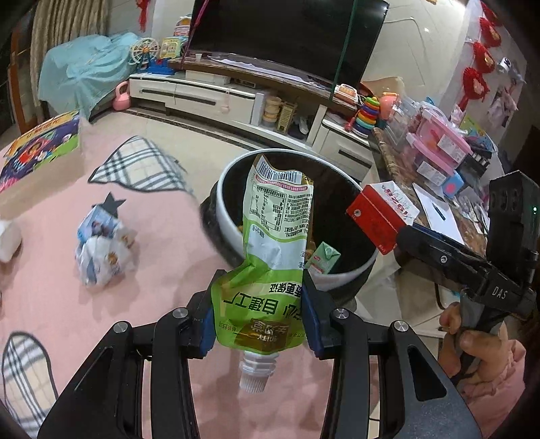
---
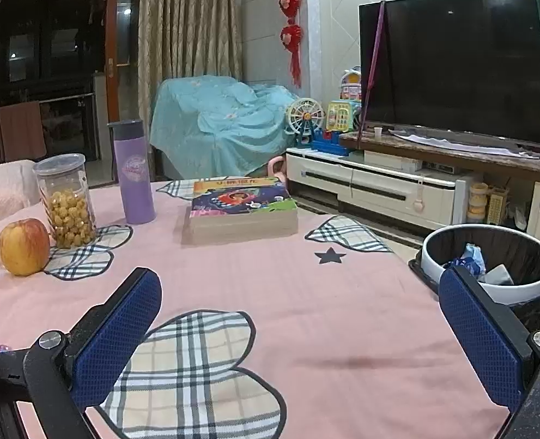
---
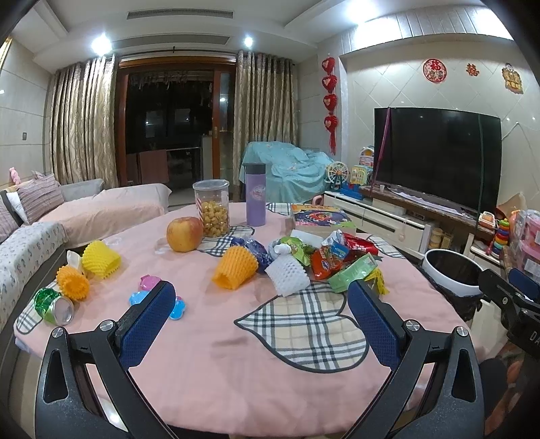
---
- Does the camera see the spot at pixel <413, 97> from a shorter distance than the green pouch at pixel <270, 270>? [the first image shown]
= no
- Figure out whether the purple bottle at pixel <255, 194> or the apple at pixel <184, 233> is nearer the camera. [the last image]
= apple
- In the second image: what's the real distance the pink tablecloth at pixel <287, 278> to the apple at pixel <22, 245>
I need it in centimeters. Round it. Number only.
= 39
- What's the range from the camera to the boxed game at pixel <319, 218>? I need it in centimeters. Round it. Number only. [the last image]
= 60
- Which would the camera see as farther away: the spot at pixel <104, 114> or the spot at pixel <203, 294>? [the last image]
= spot at pixel <104, 114>
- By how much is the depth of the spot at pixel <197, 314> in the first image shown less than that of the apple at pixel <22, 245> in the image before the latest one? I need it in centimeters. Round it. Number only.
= 32
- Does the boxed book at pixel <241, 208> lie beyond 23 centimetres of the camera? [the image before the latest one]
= yes
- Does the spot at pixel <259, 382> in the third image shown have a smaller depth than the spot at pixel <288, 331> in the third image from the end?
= no
